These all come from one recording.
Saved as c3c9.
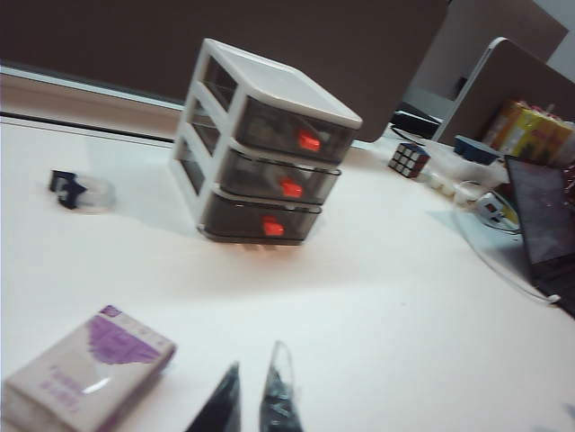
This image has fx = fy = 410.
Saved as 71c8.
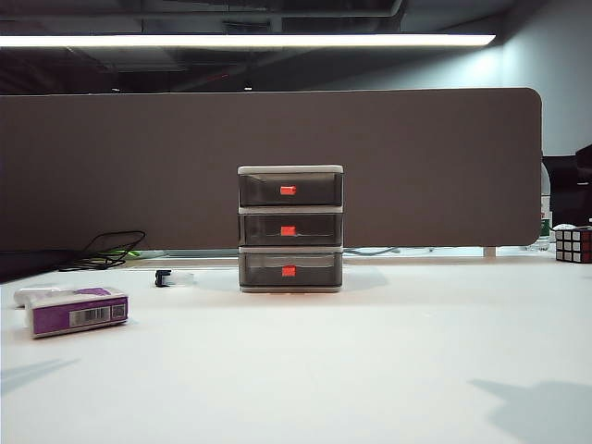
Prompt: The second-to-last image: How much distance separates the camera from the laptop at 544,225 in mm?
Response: Roughly 728 mm from the viewpoint.

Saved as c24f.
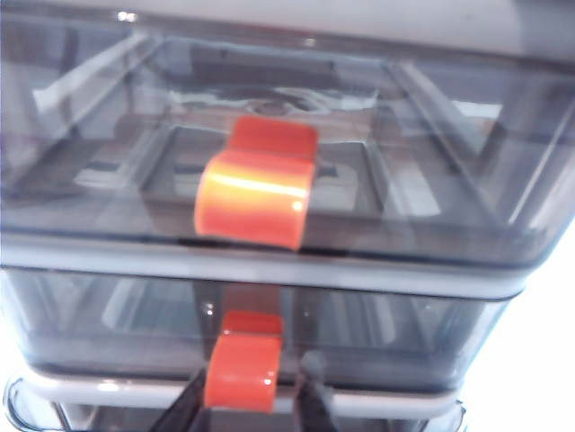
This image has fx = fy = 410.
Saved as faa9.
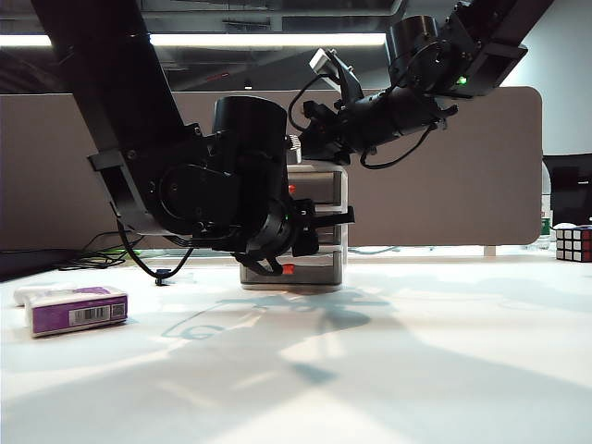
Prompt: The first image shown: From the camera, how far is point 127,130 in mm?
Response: Depth: 558 mm.

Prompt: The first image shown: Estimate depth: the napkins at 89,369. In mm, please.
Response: Its depth is about 220 mm.

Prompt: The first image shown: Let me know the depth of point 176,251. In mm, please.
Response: Point 176,251 sits about 384 mm away.

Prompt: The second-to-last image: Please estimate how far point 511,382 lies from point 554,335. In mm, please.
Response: ~50 mm

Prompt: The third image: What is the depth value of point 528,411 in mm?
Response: Roughly 186 mm from the viewpoint.

